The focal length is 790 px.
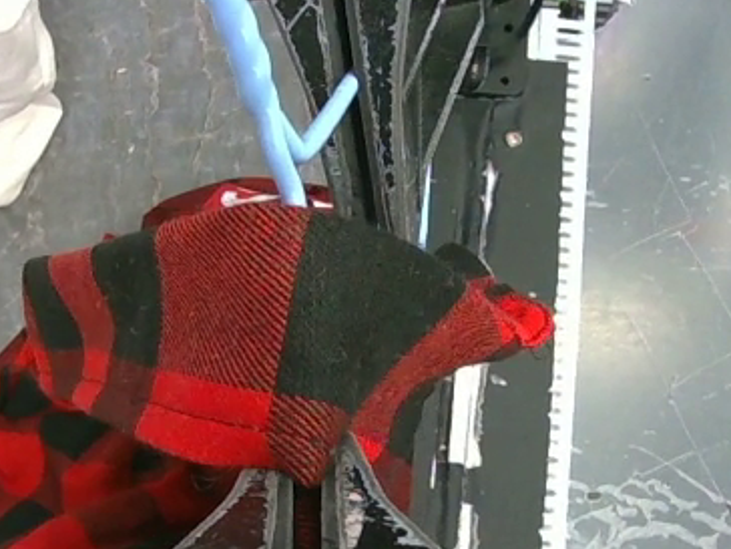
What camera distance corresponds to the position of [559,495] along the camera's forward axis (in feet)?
1.657

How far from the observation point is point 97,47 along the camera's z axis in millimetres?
563

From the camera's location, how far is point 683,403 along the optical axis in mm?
522

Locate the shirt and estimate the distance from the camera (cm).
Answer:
(270, 336), 11.5 cm

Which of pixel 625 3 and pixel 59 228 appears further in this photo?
pixel 625 3

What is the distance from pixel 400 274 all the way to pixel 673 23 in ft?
1.756

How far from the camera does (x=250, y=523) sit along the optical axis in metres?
0.093

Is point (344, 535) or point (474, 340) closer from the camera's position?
point (344, 535)

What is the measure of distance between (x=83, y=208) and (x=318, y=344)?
46.3 centimetres

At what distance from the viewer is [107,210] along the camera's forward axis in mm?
535

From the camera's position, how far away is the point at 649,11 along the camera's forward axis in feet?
1.927

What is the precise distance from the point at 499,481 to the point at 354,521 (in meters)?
0.433

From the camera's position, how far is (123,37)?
565 millimetres

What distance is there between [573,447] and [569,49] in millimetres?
280

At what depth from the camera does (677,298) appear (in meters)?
0.539

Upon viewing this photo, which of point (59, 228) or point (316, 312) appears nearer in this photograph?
point (316, 312)

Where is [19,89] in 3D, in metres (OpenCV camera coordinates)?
(-0.191, -0.102, 0.428)

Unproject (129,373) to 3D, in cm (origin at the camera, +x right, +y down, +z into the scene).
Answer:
(-4.3, 1.8, 14.1)
